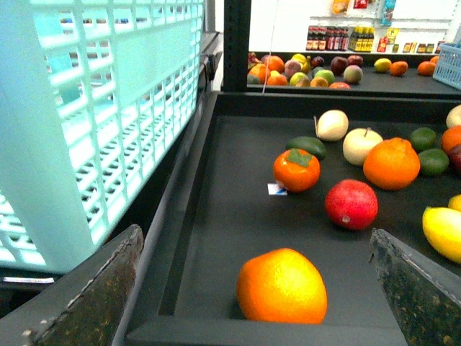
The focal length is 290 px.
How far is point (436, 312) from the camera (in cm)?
7.1
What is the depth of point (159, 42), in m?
0.294
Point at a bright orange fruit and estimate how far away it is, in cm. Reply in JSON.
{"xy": [281, 285], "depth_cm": 30.7}
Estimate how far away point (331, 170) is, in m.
0.669
